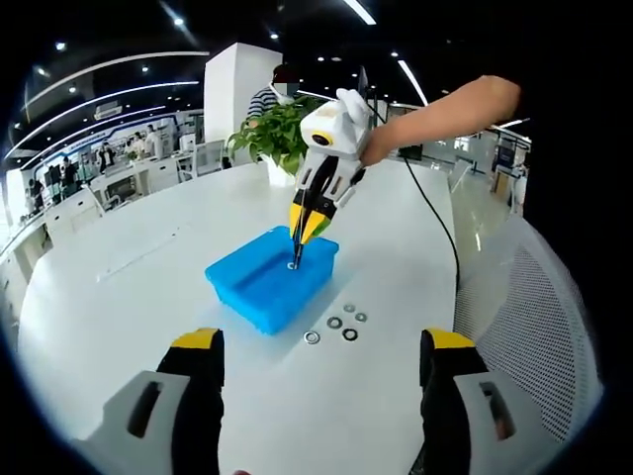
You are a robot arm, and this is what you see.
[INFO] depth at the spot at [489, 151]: 3784 mm
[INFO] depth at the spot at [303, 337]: 232 mm
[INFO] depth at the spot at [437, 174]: 1230 mm
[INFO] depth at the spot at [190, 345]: 73 mm
